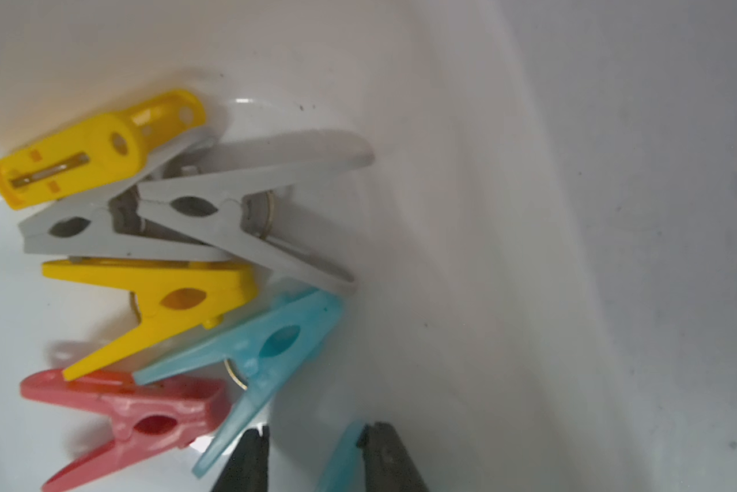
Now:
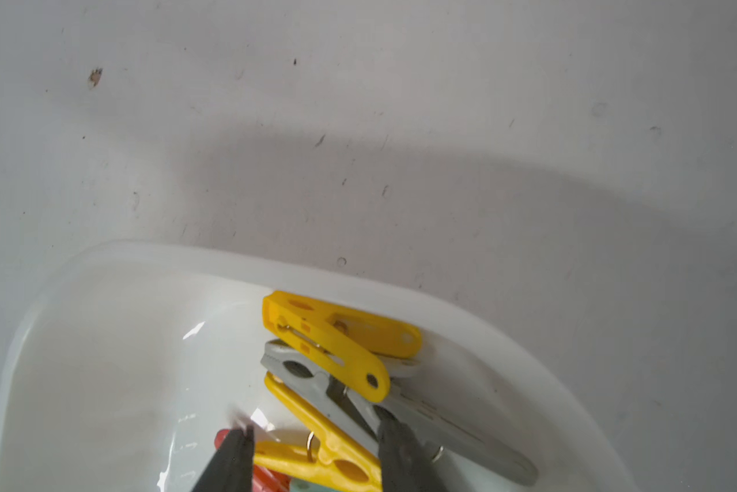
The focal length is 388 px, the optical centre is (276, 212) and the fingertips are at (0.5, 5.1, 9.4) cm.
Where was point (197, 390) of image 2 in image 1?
out of view
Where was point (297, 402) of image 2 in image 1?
[92, 266]
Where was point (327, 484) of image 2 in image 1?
[165, 335]
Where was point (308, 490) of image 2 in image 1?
[151, 360]
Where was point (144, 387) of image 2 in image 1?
out of view
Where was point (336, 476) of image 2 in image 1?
[170, 317]
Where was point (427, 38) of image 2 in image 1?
out of view
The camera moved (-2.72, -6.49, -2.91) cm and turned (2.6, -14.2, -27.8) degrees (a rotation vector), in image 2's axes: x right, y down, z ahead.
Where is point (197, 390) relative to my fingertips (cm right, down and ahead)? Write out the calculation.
Same point in image 1: out of view, so can't triangulate
Depth by eye ≈ 16.2 cm
Right of the camera ≈ -3.3 cm
Down from the camera ≈ 6.9 cm
From the fingertips = (right, down, depth) − fingertips = (-3.3, 6.9, 16.2) − (0.5, 5.1, 9.4) = (-3.8, 1.8, 6.8) cm
Between the fingers? no
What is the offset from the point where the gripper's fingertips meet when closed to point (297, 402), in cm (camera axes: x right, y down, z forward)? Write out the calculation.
Same point in image 1: (92, 266)
Lens distortion: small
With the camera's turn undone = (92, 266) rotated by (-2.6, 14.2, 27.8) degrees = (188, 215)
Shift in y = 215 − 402 = -187 px
Pixels from centre = 215 − 212 = 3 px
Depth = (focal length × move down − pixels from centre × move ahead) / shift = (388 × (-6.49) − 3 × (-2.91)) / (-187) = (-2518.12 − (-8.73)) / (-187) = -2509.39 / (-187) = 13.4 cm
Right of the camera ≈ 0.7 cm
Down from the camera ≈ 6.1 cm
From the fingertips = (right, down, depth) − fingertips = (0.7, 6.1, 13.4) − (0.5, 5.1, 9.4) = (0.2, 1.0, 4.0) cm
Between the fingers? no
